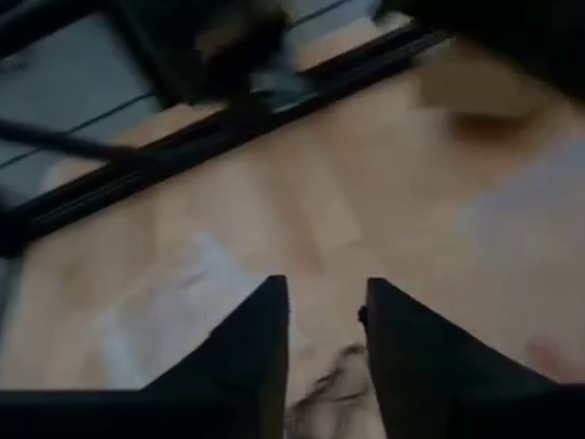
Pixel (339, 366) is how far from the camera? Answer in cm.
35.7 centimetres
whats closer to the camera pixel (210, 264) or pixel (20, 297)
pixel (210, 264)
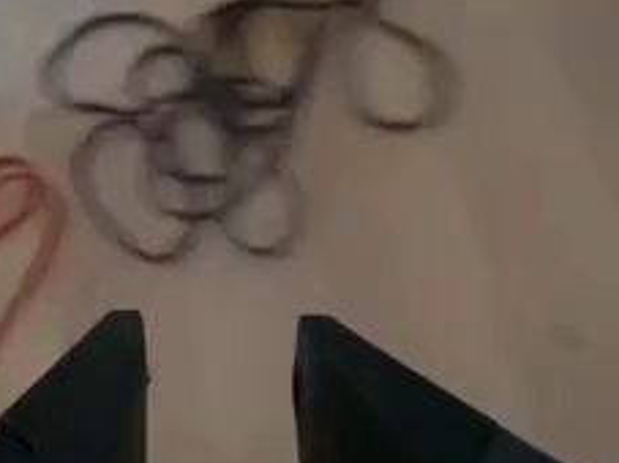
Pixel (470, 197) is how far from the camera? Answer in cm.
27.8 centimetres
whats closer to the camera pixel (328, 341) or pixel (503, 287)
pixel (328, 341)
